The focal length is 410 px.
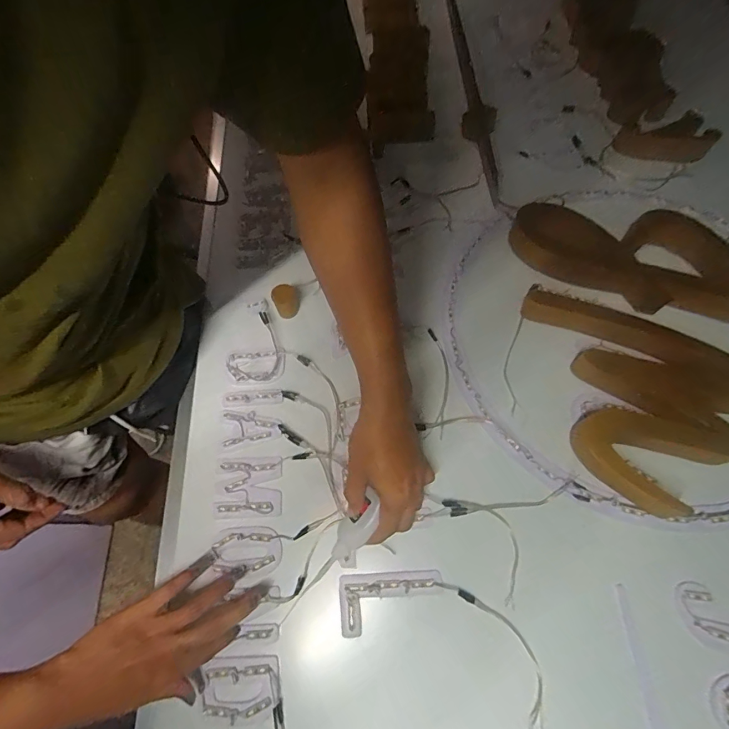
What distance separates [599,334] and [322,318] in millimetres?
373

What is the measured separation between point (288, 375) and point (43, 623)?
1.069 m

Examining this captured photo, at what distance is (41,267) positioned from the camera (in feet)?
0.892

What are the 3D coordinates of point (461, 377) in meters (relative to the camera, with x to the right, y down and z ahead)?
(0.126, 0.016, 0.551)

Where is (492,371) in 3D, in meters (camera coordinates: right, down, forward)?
(0.168, 0.009, 0.554)

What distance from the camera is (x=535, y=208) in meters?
0.615

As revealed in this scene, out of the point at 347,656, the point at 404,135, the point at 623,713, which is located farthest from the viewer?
the point at 404,135

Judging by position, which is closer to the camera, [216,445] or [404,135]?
[216,445]

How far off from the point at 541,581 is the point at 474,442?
16.4cm

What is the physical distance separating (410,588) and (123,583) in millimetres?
1058

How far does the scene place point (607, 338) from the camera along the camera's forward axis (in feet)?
1.822

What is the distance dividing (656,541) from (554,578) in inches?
4.70

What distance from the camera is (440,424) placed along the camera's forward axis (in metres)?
0.526

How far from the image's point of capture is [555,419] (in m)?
0.532

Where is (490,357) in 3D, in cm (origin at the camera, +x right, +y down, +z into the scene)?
(16.8, -1.0, 56.3)

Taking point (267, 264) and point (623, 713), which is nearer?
point (623, 713)

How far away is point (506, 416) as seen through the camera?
1.744ft

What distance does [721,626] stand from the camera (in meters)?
0.443

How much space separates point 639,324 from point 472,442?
26.3 cm

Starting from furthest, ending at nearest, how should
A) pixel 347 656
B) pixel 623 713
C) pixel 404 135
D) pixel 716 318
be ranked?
pixel 404 135 > pixel 716 318 > pixel 347 656 > pixel 623 713

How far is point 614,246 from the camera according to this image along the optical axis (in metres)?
0.586

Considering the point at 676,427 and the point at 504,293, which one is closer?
the point at 676,427

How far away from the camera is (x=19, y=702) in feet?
1.024
